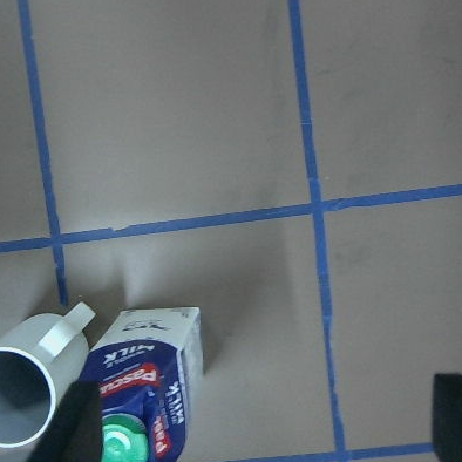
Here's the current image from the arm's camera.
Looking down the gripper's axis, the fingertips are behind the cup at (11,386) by 32 cm.
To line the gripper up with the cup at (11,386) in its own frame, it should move 20 cm left and 15 cm down.
